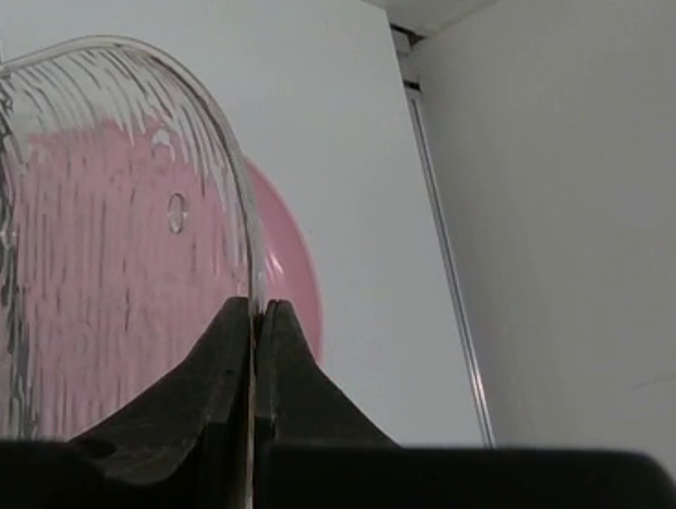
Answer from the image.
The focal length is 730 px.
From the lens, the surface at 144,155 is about 18.2 cm away.
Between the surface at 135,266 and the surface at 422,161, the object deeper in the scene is the surface at 422,161.
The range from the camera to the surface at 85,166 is 18.5 cm.
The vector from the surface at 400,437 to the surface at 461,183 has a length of 27.2 cm.
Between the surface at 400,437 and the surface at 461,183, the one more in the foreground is the surface at 400,437.
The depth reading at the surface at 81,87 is 18.4 cm.
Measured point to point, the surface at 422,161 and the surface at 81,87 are 49.7 cm apart.
